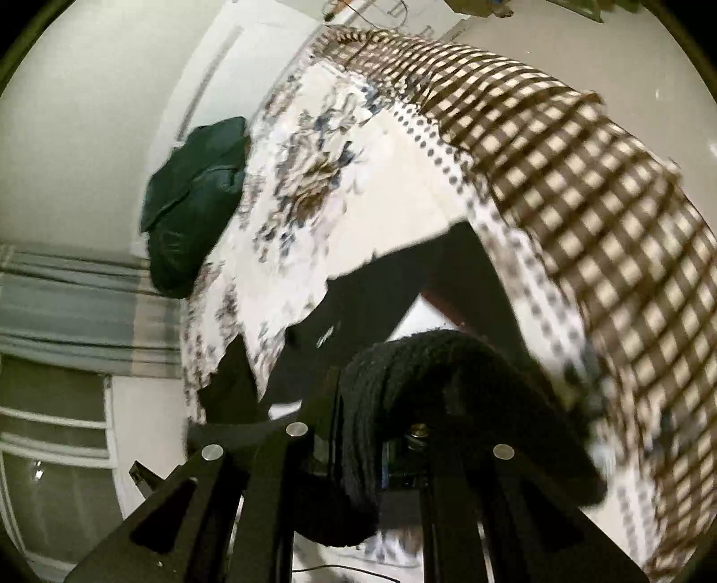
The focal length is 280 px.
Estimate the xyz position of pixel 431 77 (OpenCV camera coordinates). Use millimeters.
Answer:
(120, -371, 326)

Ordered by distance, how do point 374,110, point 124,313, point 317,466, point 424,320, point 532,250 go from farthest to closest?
point 124,313 > point 374,110 > point 424,320 > point 532,250 > point 317,466

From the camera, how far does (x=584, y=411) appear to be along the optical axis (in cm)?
16.3

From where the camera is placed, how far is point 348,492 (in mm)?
67

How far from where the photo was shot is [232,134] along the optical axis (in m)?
1.02

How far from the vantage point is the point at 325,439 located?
0.245ft

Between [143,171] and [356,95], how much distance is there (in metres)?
1.45

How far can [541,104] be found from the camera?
0.20 m

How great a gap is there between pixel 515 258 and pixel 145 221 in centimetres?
163.4

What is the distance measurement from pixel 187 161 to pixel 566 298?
4.943 feet

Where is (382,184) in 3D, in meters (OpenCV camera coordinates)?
(0.036, -0.180, 0.383)

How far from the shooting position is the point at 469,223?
0.27 meters

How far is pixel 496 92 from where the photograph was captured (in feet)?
0.80

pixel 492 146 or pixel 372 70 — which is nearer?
pixel 492 146

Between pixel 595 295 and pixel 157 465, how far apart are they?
6.216 feet

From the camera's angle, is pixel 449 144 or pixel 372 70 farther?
pixel 372 70

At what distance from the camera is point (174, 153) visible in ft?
3.63

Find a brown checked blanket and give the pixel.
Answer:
(605, 202)
